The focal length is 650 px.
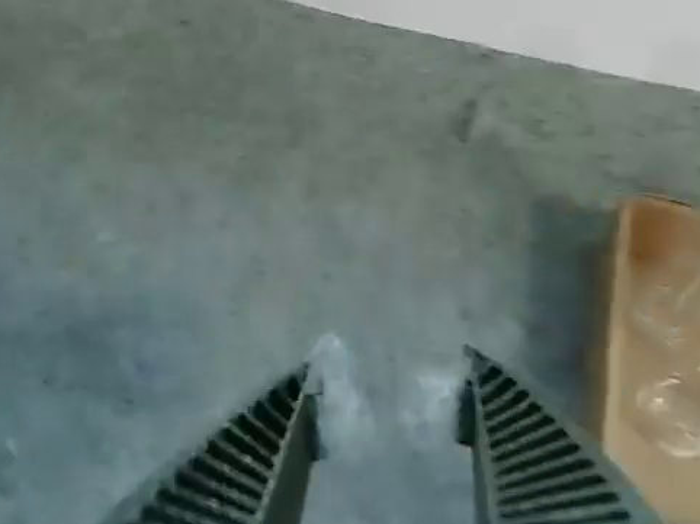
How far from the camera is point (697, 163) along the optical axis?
1.270ft

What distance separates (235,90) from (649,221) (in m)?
0.25

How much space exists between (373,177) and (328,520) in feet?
0.61

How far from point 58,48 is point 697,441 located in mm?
423

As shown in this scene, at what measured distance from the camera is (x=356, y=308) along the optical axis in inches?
12.70

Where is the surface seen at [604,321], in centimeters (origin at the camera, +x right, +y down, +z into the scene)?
(12.1, 2.8, 30.9)

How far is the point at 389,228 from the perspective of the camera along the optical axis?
352 mm

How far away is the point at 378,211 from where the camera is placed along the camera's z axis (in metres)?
0.36

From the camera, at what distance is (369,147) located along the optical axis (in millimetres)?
386

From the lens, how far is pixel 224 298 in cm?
32.4

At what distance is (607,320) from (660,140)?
15.5 centimetres

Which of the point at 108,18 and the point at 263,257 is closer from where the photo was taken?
the point at 263,257

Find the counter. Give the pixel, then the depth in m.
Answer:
[121,219], 0.349 m

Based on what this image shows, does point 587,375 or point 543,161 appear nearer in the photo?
point 587,375

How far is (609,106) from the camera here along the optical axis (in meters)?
0.41

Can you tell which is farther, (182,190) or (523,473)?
(182,190)

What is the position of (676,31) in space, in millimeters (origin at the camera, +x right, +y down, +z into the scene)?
(198, -140, 398)

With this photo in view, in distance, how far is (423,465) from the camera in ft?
0.92
